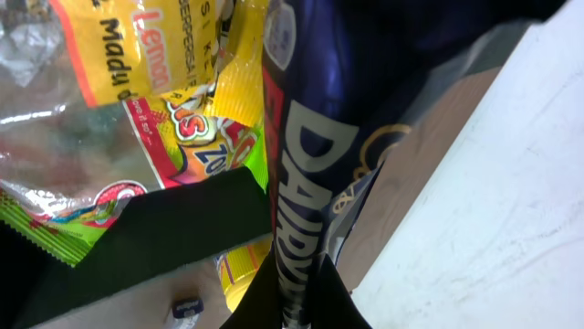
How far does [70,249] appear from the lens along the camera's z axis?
156 mm

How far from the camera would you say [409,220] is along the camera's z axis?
0.53 metres

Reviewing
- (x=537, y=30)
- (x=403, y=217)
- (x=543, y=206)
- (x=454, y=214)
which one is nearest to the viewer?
(x=537, y=30)

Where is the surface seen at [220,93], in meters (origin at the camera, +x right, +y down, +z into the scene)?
(-0.031, -0.030, 0.125)

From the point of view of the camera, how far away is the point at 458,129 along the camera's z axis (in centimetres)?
35.6

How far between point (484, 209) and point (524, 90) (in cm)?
16.8

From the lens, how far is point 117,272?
6.30 inches

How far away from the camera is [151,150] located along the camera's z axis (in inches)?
5.12

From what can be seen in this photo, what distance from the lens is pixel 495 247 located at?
0.40m

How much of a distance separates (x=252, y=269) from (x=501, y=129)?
314mm

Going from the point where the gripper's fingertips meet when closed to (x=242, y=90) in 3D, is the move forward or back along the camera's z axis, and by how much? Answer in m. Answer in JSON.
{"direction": "forward", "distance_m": 0.032}

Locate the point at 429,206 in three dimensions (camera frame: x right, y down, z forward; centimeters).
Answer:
(21.8, 6.6, 47.7)

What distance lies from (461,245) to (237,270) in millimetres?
376

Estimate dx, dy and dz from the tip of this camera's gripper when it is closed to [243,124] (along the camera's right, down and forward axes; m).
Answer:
(-0.024, -0.053, 0.051)

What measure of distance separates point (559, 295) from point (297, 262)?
458 mm

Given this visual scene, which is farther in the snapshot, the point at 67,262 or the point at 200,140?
the point at 67,262

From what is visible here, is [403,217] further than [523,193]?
Yes

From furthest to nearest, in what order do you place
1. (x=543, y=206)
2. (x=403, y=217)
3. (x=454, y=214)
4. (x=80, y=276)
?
(x=403, y=217), (x=454, y=214), (x=543, y=206), (x=80, y=276)

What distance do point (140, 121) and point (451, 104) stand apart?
0.29 metres

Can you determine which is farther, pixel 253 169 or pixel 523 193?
pixel 523 193

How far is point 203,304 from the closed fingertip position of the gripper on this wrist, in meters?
0.42

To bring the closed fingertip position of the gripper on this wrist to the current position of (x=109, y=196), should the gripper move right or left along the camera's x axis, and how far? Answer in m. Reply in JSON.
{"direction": "left", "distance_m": 0.077}

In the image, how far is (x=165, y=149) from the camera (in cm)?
13.2

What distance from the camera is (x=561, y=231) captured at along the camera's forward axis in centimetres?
32.7

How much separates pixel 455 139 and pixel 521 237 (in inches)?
5.79

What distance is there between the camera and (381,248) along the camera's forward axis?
618 mm

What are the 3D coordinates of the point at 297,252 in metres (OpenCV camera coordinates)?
(0.001, 0.020, 0.066)
